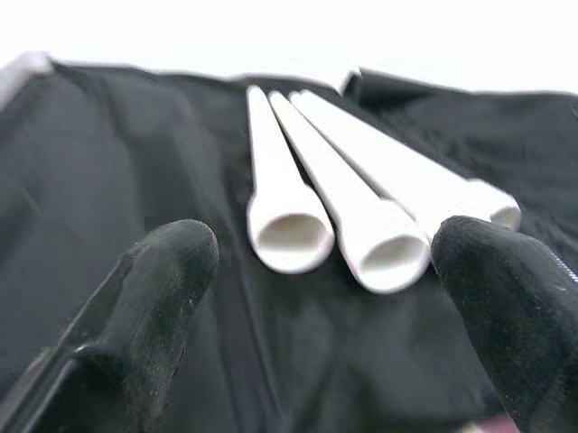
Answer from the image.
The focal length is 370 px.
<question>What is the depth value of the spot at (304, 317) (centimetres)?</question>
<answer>Estimated at 20.5 cm.</answer>
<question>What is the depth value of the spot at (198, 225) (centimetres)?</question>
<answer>Estimated at 9.4 cm.</answer>
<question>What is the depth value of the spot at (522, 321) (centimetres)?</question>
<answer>Estimated at 6.5 cm.</answer>
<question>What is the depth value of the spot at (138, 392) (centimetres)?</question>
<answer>Estimated at 6.1 cm.</answer>
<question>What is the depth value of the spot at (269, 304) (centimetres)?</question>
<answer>Estimated at 20.8 cm.</answer>
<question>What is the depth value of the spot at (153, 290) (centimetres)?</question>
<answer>Estimated at 6.6 cm.</answer>
